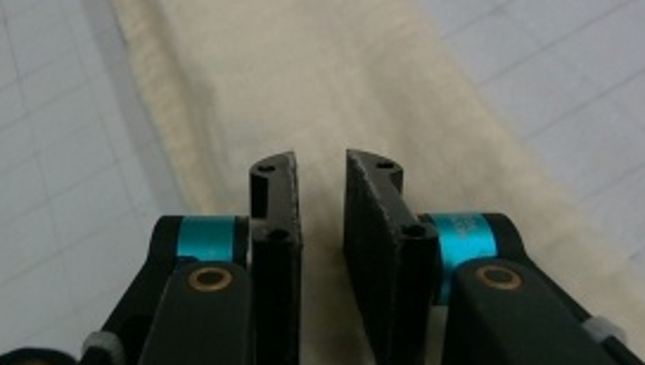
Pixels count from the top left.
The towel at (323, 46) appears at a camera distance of 0.158 m.
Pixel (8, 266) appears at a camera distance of 0.138 m.
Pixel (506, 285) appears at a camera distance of 0.069 m.
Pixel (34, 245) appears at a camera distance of 0.140 m.
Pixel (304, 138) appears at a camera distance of 0.137 m.
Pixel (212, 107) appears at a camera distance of 0.151 m.
